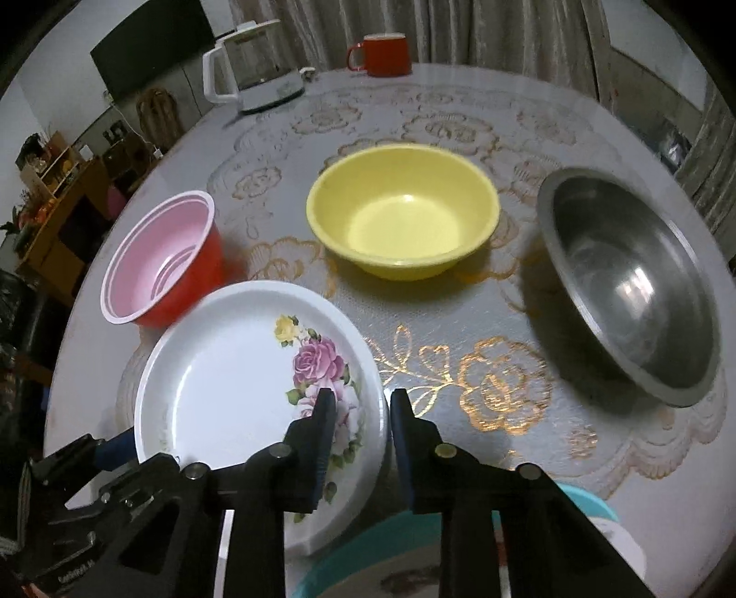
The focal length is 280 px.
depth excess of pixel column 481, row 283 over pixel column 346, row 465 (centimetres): 4.7
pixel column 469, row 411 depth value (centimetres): 13.3
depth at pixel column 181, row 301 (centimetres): 14.8
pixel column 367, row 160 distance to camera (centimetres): 17.8
